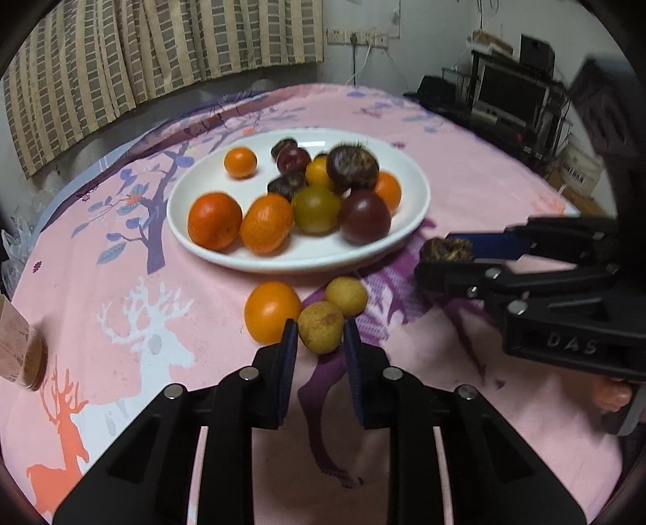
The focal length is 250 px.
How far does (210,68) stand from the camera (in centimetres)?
63.4

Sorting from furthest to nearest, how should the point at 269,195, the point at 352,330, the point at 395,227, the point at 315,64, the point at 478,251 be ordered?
the point at 315,64 > the point at 395,227 > the point at 269,195 > the point at 478,251 > the point at 352,330

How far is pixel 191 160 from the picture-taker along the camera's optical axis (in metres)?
0.334

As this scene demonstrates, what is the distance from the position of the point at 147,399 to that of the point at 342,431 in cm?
12.7

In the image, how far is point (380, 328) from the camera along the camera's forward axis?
0.156 meters

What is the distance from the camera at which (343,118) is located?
16.88 inches

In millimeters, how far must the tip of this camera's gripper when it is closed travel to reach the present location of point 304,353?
26

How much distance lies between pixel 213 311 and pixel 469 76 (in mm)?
1663

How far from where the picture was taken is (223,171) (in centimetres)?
27.2

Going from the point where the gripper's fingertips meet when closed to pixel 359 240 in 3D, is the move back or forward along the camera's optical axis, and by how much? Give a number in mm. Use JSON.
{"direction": "forward", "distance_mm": 46}

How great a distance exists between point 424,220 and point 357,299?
4.94 inches

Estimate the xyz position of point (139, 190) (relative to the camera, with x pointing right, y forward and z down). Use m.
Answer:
(-0.272, 0.291, -0.114)

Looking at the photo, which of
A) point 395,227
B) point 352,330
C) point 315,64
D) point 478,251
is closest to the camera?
point 352,330

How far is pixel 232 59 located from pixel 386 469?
1088 millimetres

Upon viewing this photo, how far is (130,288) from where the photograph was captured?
0.581 ft

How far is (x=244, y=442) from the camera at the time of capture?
4.9 centimetres

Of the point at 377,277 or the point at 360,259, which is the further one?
the point at 377,277

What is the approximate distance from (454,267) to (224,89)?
109.2 centimetres

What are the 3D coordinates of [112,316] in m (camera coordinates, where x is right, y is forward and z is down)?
(-0.181, 0.157, 0.044)

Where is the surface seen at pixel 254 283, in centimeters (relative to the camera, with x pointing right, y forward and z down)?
(-4.7, 17.7, 1.3)

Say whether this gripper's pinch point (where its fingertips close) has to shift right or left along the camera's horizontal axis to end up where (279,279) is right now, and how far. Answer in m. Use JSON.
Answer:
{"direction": "left", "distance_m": 0.029}

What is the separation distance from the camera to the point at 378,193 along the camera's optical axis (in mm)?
193

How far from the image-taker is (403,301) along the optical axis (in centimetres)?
16.8

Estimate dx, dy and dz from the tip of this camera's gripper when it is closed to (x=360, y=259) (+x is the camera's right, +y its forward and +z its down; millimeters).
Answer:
(26, 24, -39)

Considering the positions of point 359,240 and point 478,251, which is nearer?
point 478,251

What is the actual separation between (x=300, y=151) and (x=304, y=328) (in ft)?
0.647

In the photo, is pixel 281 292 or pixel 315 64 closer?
pixel 281 292
